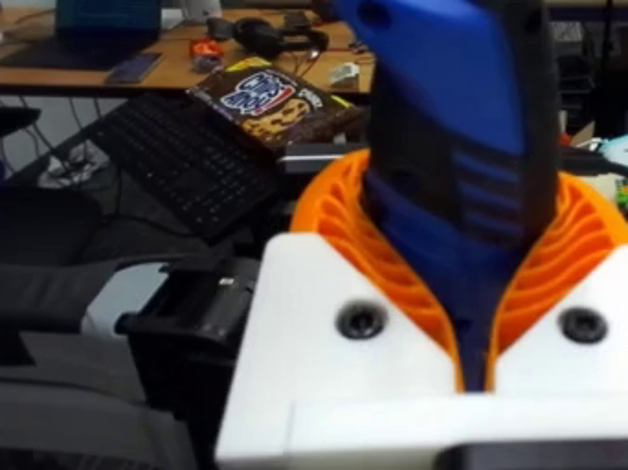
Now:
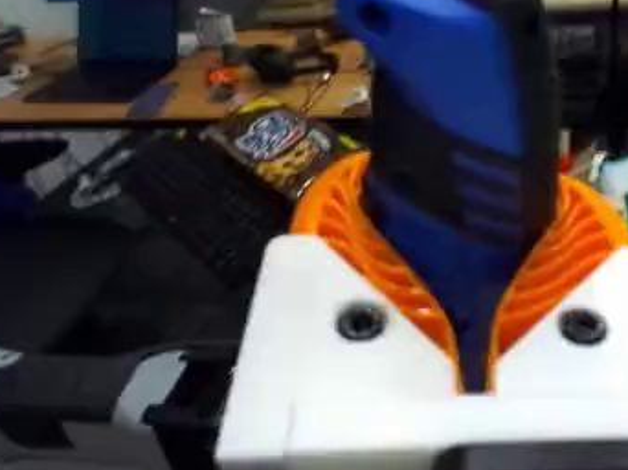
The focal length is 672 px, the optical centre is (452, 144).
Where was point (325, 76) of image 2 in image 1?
[314, 53]
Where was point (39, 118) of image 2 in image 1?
[10, 82]
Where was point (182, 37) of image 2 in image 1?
[166, 12]
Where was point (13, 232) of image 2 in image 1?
out of view
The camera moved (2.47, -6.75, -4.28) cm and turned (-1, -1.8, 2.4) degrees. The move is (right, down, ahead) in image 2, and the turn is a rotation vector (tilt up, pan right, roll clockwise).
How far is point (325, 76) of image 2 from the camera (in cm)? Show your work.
Match in image 1: (314, 53)
Lens distortion: small
Corrected for the turn = (314, 53) rotated by (1, 1.8, -2.4) degrees = (332, 47)
Parallax in y = 47 - 76 = -29 px
Pixels from centre = 47 - 144 = -97 px
Depth = (focal length × move down - pixels from centre × move ahead) / parallax = (672 × (-6.75) - (-97) × (-4.28)) / (-29) = (-4536 - 415.16) / (-29) = -4951.16 / (-29) = 170.7 cm
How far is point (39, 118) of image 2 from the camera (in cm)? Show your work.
Match in image 1: (10, 82)
Lens distortion: small
Corrected for the turn = (10, 82) rotated by (1, 1.8, -2.4) degrees = (37, 89)
Parallax in y = 89 - 118 = -29 px
Pixels from centre = 89 - 144 = -55 px
Depth = (focal length × move down - pixels from centre × move ahead) / parallax = (672 × (-6.75) - (-55) × (-4.28)) / (-29) = (-4536 - 235.4) / (-29) = -4771.4 / (-29) = 164.5 cm
